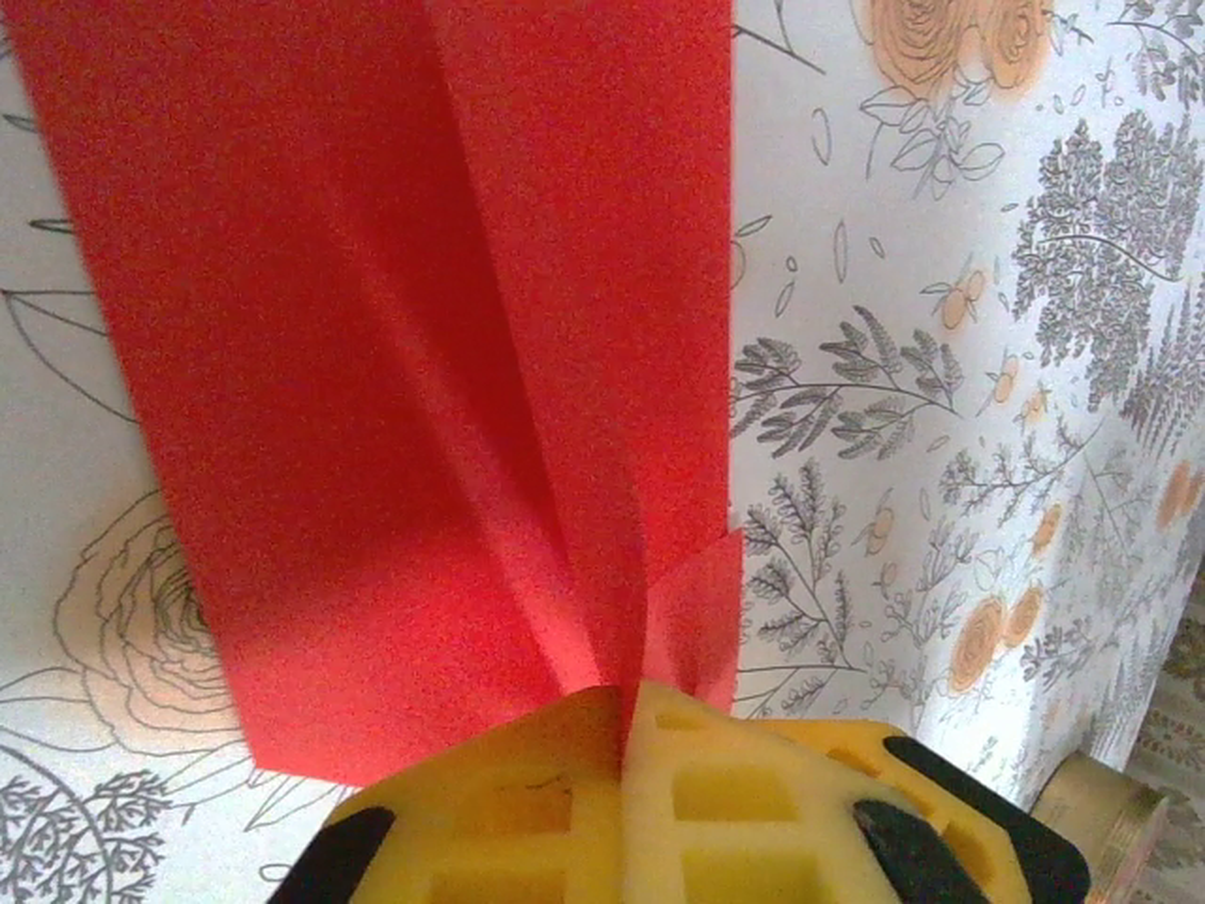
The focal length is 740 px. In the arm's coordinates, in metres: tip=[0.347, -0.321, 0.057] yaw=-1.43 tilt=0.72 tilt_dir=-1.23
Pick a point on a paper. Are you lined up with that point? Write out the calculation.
Paper: pixel (415, 338)
Going straight down, the gripper lands at: (485, 617)
Offset right in the picture ≈ -0.008 m
Offset up in the picture ≈ 0.046 m
Picture right, in the arm's axes = (cos(yaw), sin(yaw)) = (cos(-1.43), sin(-1.43)) = (0.140, -0.990)
Picture up, in the arm's axes = (-sin(yaw), cos(yaw)) = (0.990, 0.140)
Move = offset right * picture right + offset up * picture up = -0.008 * (0.140, -0.990) + 0.046 * (0.990, 0.140) = (0.044, 0.014) m
Target = tip + move = (0.347, -0.321) + (0.044, 0.014) = (0.391, -0.307) m
Length of the move = sqrt(0.044^2 + 0.014^2) = 0.046 m
Lined up (within 0.02 m)? 0.046 >= 0.02, so no
